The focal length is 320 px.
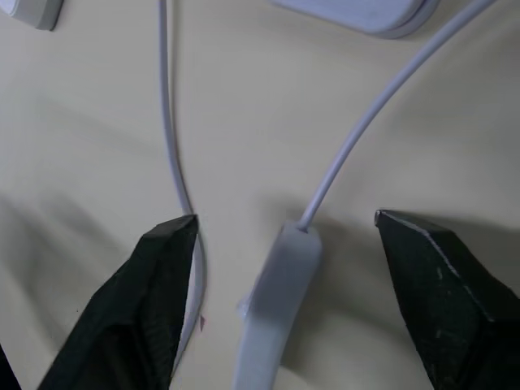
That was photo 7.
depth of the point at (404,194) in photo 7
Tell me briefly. Estimated at 9.9 cm.
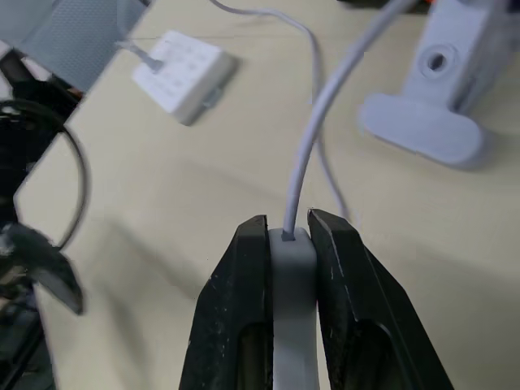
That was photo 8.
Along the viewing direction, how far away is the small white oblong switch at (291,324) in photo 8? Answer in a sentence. It's about 8.3 cm away.
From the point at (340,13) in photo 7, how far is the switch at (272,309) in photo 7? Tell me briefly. approx 9.4 cm
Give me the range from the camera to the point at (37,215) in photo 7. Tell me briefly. 24.6 cm or so.
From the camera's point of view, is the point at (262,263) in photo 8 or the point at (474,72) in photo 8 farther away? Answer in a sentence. The point at (474,72) in photo 8 sits farther back.
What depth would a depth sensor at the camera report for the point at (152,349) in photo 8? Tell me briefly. About 24.4 cm from the camera.
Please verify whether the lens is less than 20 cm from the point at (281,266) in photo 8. Yep.
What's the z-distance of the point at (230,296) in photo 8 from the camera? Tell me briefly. Estimated at 6.2 cm.
